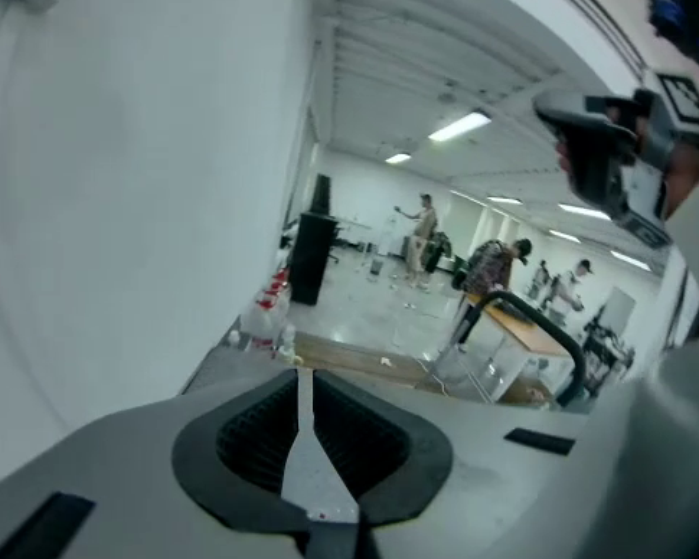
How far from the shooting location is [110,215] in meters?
0.234

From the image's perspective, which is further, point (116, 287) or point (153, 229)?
point (153, 229)

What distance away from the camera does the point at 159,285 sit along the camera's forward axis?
43.8 cm

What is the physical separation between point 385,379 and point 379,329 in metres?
0.960

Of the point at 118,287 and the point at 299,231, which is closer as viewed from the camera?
the point at 118,287

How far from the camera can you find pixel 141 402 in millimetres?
412

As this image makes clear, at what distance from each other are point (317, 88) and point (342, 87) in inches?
18.29

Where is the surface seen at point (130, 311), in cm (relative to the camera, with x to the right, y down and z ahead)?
(-49.3, 8.5, 34.2)

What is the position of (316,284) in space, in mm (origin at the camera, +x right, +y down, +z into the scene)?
(-371, 59, 2438)

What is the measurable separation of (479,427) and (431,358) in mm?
1728

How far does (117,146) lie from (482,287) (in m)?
2.930

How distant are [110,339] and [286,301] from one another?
135.3cm

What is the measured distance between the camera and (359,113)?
3094 millimetres

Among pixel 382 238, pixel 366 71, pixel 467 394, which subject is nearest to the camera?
pixel 467 394

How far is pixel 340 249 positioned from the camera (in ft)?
18.068

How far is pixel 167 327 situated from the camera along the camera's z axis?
515mm

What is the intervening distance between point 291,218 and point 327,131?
7.256 feet

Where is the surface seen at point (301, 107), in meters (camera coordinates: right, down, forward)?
(-0.345, -1.466, 1.500)

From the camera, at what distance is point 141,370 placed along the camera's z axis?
1.340 feet

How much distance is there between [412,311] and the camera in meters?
3.269

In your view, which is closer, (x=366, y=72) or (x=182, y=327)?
(x=182, y=327)

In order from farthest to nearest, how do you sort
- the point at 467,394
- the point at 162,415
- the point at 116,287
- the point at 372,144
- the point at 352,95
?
the point at 372,144
the point at 352,95
the point at 467,394
the point at 162,415
the point at 116,287

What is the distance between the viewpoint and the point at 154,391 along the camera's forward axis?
1.566 feet
